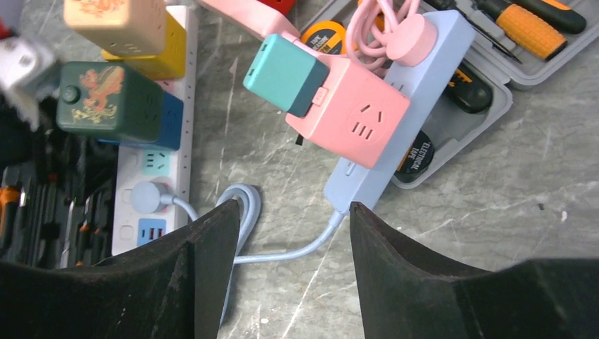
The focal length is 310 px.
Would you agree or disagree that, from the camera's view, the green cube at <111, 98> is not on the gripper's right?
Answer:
Agree.
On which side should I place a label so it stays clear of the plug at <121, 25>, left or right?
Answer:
Right.
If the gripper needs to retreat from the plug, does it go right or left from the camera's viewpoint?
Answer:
Right.
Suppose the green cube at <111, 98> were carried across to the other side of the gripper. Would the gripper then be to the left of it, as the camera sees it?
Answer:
Yes.
